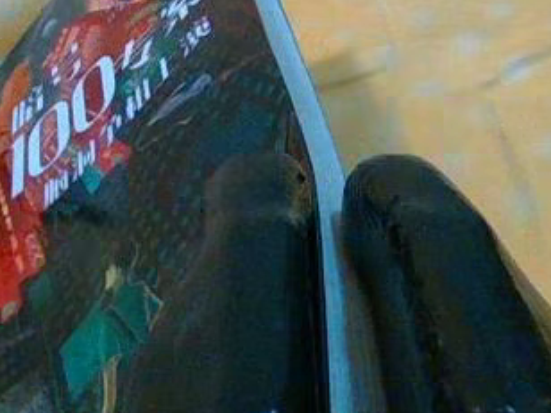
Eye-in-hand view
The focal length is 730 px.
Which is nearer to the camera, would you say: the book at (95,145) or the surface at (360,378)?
Going with the surface at (360,378).

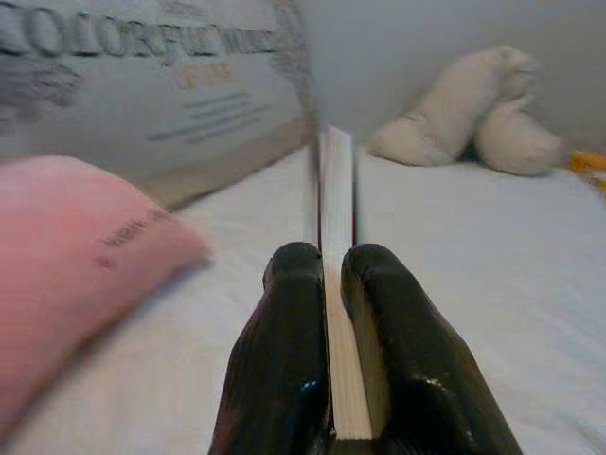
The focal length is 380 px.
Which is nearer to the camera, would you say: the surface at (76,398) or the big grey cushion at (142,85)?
Going with the surface at (76,398).

